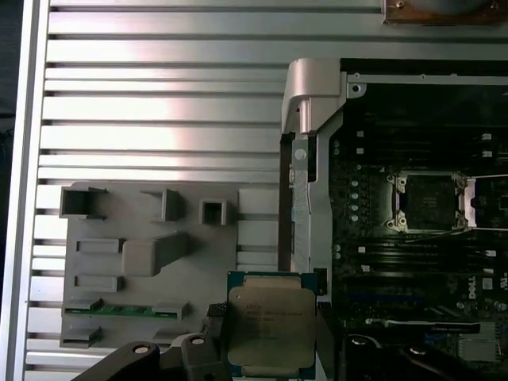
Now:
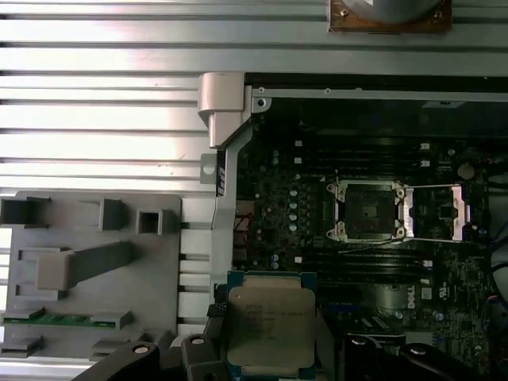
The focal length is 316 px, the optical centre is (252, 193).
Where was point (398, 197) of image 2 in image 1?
[458, 187]
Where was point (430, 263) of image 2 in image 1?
[494, 253]
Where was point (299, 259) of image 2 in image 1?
[363, 249]
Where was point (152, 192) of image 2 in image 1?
[208, 183]
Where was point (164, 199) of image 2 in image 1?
[224, 190]
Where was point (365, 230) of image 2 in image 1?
[426, 220]
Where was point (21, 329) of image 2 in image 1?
[82, 319]
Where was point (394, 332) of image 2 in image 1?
[467, 321]
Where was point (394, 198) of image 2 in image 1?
[454, 189]
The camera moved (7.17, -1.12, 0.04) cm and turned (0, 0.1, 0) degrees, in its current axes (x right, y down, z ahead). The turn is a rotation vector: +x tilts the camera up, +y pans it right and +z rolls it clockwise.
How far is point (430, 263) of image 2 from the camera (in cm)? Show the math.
Match in image 1: (494, 253)
Lens distortion: small
Corrected for the turn = (494, 253) rotated by (0, -0.1, 0) degrees = (493, 253)
Disparity in x = 493 - 430 = 63 px
Pixels from centre = 493 - 252 = 241 px
Depth = (focal length * move right - pixels from centre * move ahead) / disparity = (316 * 7.17 - 241 * 0.04) / 63 = (2265.72 - 9.64) / 63 = 2256.08 / 63 = 35.8 cm
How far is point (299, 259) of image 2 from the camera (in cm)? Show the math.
Match in image 1: (363, 249)
Lens distortion: small
Corrected for the turn = (363, 249) rotated by (0, -0.1, 0) degrees = (362, 249)
Disparity in x = 362 - 299 = 63 px
Pixels from centre = 362 - 252 = 110 px
Depth = (focal length * move right - pixels from centre * move ahead) / disparity = (316 * 7.17 - 110 * 0.04) / 63 = (2265.72 - 4.4) / 63 = 2261.32 / 63 = 35.9 cm
